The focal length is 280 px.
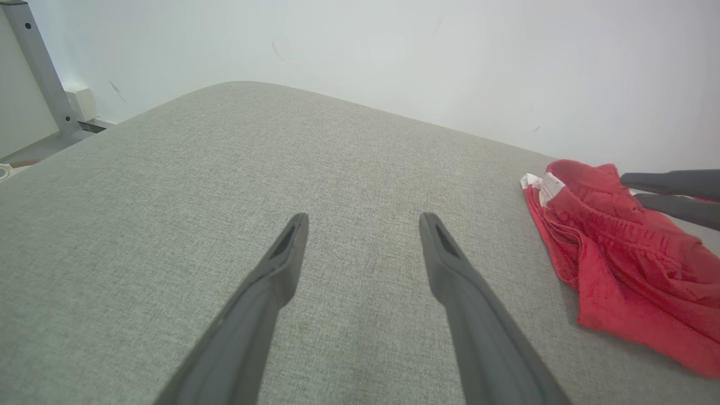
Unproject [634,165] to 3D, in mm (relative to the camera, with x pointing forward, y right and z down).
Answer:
(596, 624, -110)

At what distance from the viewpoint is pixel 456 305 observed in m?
0.075

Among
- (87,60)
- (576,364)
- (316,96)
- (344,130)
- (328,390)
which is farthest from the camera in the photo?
(87,60)

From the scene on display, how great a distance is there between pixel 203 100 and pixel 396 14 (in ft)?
1.328

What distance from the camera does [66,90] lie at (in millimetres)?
688

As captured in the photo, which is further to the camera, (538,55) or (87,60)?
(87,60)

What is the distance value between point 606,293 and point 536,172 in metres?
0.207

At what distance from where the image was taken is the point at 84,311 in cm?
14.8

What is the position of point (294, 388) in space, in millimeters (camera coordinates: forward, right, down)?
(144, -35, 94)

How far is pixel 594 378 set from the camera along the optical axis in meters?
0.167

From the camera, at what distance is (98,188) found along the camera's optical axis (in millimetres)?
216

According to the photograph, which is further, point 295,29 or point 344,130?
point 295,29

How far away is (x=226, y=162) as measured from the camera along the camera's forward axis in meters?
0.259

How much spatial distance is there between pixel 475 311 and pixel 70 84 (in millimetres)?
1145

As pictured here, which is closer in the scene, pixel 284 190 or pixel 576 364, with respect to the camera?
pixel 576 364

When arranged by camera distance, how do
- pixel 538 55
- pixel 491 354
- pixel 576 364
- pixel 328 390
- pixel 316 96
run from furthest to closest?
1. pixel 538 55
2. pixel 316 96
3. pixel 576 364
4. pixel 328 390
5. pixel 491 354

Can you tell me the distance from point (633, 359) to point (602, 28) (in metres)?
0.594

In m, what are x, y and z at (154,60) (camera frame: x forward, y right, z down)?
(0.653, -0.510, -0.380)

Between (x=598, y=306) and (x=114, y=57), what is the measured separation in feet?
3.406

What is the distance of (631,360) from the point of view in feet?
0.586

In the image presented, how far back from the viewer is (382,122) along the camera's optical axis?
0.391 meters

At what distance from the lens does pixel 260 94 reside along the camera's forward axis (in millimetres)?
402

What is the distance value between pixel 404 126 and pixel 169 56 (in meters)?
0.636
